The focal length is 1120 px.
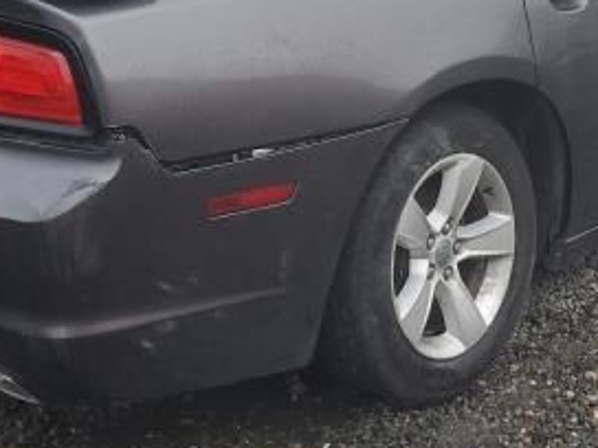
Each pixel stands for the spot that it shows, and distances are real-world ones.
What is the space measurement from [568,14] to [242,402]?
126cm

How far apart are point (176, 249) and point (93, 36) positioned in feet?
1.42

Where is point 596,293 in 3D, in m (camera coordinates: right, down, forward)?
(0.90, 0.21, 3.38)

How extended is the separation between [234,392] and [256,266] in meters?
0.68

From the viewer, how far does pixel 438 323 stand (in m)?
2.76

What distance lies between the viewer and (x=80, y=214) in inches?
79.3

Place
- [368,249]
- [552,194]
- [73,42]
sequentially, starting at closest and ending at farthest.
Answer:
[73,42]
[368,249]
[552,194]

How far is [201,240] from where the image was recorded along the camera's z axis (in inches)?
85.1

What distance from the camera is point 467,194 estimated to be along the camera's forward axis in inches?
104

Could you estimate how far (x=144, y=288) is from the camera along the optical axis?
2132 mm

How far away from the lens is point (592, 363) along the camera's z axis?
116 inches

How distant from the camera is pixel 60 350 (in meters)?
2.10

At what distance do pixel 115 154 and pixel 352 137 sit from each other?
0.53 m

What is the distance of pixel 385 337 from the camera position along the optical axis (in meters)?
2.53

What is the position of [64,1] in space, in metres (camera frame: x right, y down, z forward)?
(-0.43, -0.41, 2.04)

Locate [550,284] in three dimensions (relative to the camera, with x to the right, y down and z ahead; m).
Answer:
(0.78, 0.19, 3.47)

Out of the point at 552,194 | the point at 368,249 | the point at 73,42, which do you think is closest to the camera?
the point at 73,42

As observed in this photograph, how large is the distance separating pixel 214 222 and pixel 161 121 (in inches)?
9.2

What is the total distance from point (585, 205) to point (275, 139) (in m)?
1.16

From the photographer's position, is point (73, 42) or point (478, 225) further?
point (478, 225)

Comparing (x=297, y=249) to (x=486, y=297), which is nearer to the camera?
(x=297, y=249)

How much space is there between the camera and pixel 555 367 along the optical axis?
9.61 feet
